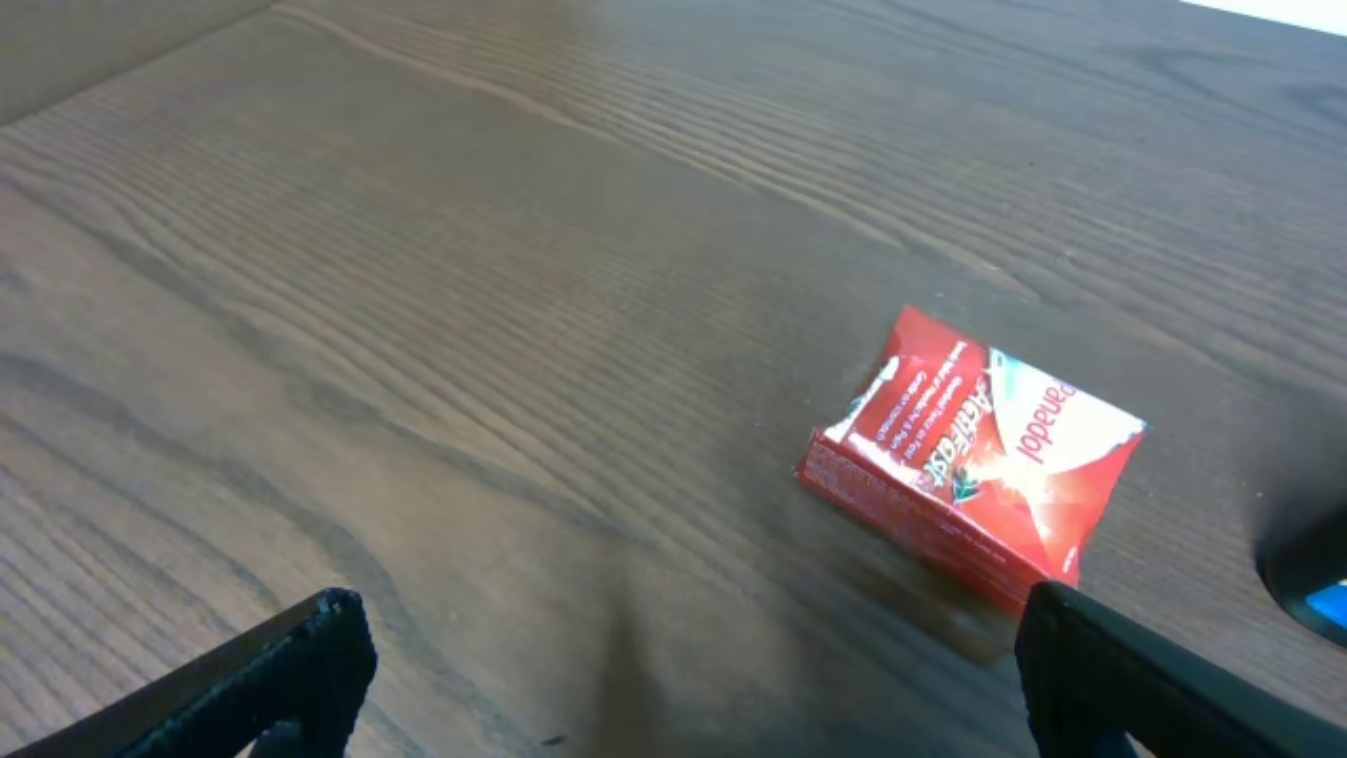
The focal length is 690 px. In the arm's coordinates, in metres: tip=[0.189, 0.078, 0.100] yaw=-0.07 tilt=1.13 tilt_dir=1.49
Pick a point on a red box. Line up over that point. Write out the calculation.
Red box: at (971, 455)
Going straight down, the gripper lands: below the picture
Offset right in the picture ≈ 0.090 m
Offset up in the picture ≈ 0.075 m
Picture right, in the arm's axes = (cos(yaw), sin(yaw)) = (cos(-0.07), sin(-0.07)) = (0.998, -0.070)
Picture up, in the arm's axes = (-sin(yaw), cos(yaw)) = (0.070, 0.998)
Move = offset right · picture right + offset up · picture up = 0.090 · (0.998, -0.070) + 0.075 · (0.070, 0.998) = (0.095, 0.069) m
Goal = tip + move = (0.189, 0.078) + (0.095, 0.069) = (0.284, 0.147) m
Length of the move = √(0.095² + 0.069²) = 0.117 m
Lined up before the move (within 0.02 m)? 0.117 ≥ 0.02, so no
